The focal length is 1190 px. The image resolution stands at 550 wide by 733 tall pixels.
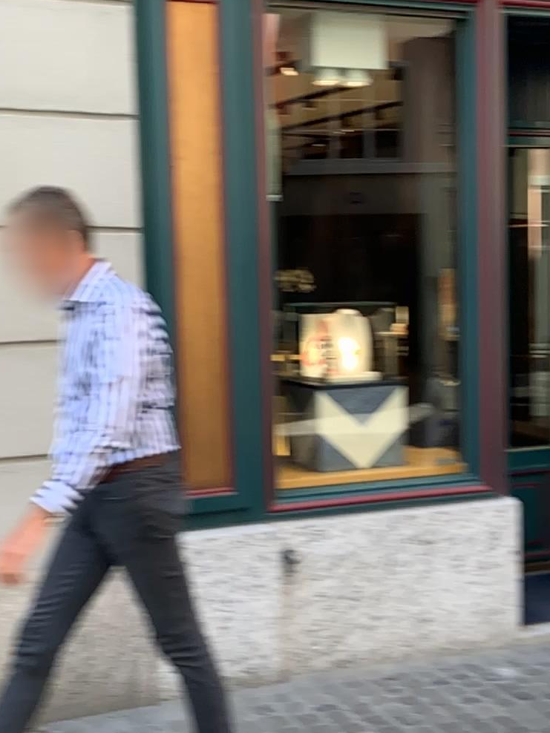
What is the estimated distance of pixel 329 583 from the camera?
4778mm

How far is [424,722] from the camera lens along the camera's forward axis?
4.20 meters

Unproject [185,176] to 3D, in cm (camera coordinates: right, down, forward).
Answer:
(-34, -71, 445)

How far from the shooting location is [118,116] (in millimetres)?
4268

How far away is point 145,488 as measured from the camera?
3.20 meters

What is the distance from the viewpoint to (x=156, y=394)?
3178 millimetres

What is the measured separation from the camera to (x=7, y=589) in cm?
417

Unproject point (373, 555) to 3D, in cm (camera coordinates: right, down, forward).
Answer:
(40, 77, 486)

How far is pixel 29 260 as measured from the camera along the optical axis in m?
3.22

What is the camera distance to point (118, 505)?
3.23 meters

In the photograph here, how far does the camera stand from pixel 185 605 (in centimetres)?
335

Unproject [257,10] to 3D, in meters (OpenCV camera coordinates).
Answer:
(-0.07, -1.39, 4.63)
